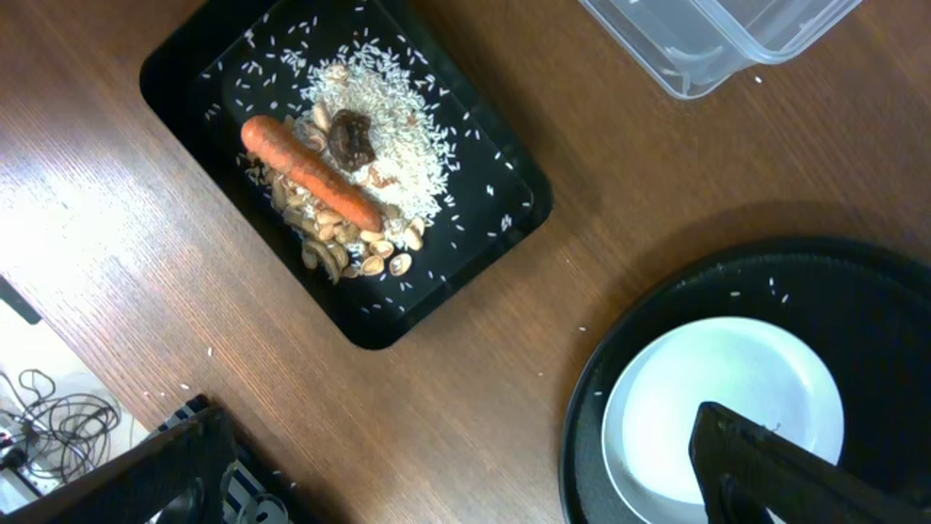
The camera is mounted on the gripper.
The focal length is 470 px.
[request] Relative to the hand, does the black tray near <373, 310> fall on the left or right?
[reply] Left
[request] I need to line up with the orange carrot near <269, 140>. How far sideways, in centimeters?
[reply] Left by 14.2 centimeters
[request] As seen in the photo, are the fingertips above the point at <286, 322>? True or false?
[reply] False
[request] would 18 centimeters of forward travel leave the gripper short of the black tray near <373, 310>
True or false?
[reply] True
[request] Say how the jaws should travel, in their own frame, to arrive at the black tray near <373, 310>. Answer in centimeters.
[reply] Left by 7.6 centimeters / down by 13.2 centimeters / forward by 25.7 centimeters
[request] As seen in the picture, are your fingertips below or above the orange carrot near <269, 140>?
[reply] Below
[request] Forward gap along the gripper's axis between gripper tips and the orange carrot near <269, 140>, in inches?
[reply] Approximately 10.7 inches
